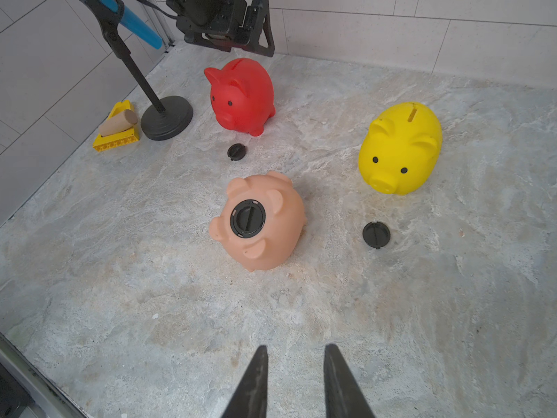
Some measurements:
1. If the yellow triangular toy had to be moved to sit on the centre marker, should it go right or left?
Right
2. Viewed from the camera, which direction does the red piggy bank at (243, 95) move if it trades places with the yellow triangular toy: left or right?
Left
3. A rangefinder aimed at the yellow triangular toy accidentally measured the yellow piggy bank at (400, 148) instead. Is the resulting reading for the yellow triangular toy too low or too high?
Too low
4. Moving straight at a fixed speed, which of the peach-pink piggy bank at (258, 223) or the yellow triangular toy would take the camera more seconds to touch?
The yellow triangular toy
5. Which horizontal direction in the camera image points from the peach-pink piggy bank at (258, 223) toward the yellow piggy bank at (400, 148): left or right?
Right
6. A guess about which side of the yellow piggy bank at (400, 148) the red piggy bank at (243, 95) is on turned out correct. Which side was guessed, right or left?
Left
